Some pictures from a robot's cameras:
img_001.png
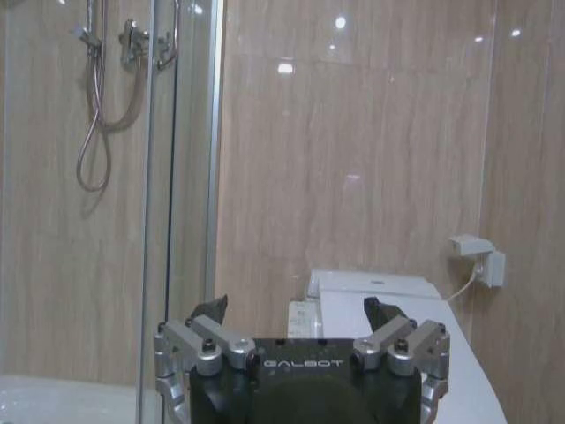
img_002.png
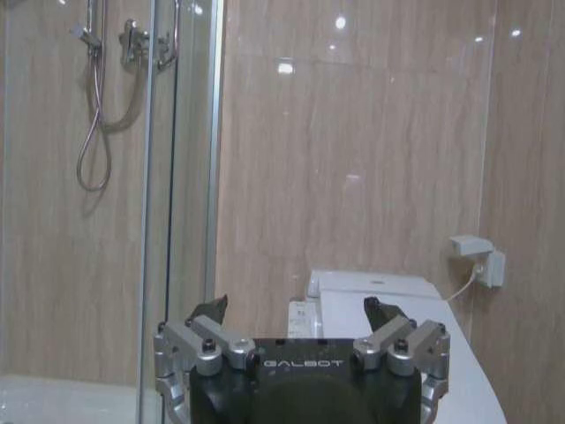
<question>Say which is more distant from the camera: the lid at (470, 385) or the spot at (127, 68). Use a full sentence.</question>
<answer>Depth comparison of the lid at (470, 385) and the spot at (127, 68): the farther is the spot at (127, 68).</answer>
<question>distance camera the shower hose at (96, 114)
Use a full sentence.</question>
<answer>The camera is separated from the shower hose at (96, 114) by 109.8 cm.</answer>
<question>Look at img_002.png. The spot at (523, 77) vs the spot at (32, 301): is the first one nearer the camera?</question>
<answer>yes</answer>
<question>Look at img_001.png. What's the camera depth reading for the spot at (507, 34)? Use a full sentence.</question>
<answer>The camera is separated from the spot at (507, 34) by 102.1 cm.</answer>
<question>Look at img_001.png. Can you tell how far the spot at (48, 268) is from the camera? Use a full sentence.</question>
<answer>The camera sees the spot at (48, 268) at a depth of 110.7 cm.</answer>
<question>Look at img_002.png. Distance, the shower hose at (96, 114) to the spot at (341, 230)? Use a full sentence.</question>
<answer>The straight-line distance between the shower hose at (96, 114) and the spot at (341, 230) is 100.5 cm.</answer>
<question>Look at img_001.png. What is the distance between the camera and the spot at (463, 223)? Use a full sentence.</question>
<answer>From where the picture was taken, the spot at (463, 223) is about 112.1 cm away.</answer>
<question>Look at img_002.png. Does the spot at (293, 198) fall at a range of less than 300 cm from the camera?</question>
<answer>yes</answer>
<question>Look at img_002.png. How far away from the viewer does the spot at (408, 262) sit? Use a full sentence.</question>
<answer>In camera coordinates, the spot at (408, 262) has a depth of 113.0 cm.</answer>
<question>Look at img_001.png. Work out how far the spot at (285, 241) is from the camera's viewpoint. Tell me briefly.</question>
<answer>The depth of the spot at (285, 241) is 112.9 cm.</answer>
